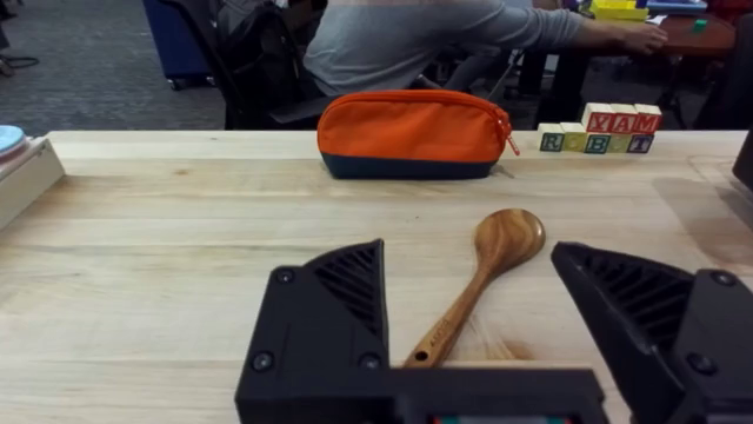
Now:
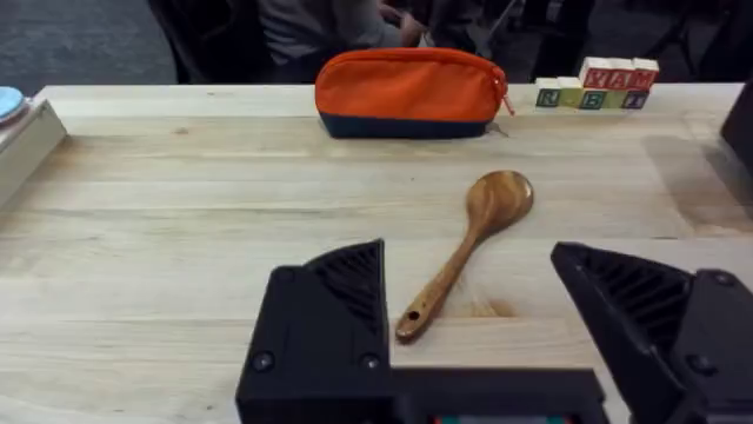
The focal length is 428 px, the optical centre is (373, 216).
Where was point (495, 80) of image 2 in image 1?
[499, 120]
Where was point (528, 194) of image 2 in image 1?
[539, 232]
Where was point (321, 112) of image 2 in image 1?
[323, 152]
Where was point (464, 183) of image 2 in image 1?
[471, 221]
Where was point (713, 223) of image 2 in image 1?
[739, 262]
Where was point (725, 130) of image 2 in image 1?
[737, 169]
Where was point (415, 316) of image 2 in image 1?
[423, 356]
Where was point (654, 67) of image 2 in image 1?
[657, 112]
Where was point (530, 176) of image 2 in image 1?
[539, 214]
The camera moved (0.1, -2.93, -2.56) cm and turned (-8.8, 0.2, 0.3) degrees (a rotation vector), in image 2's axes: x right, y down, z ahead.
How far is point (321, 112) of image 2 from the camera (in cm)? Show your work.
Match in image 1: (323, 152)
Lens distortion: small
Without the rotation = (323, 152) rotated by (8.8, -0.2, -0.3) degrees = (319, 83)
Shift in y = 83 - 112 = -29 px
Pixels from centre = 83 - 216 = -133 px
Depth = (focal length * move down - pixels from centre * move ahead) / shift = (428 * (-2.93) - (-133) * (-2.56)) / (-29) = (-1254.04 - 340.48) / (-29) = -1594.52 / (-29) = 55.0 cm
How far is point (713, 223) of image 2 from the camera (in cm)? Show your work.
Match in image 1: (739, 262)
Lens distortion: small
Without the rotation = (739, 262) rotated by (8.8, -0.2, -0.3) degrees = (735, 194)
Shift in y = 194 - 223 = -29 px
Pixels from centre = 194 - 216 = -22 px
Depth = (focal length * move down - pixels from centre * move ahead) / shift = (428 * (-2.93) - (-22) * (-2.56)) / (-29) = (-1254.04 - 56.32) / (-29) = -1310.36 / (-29) = 45.2 cm
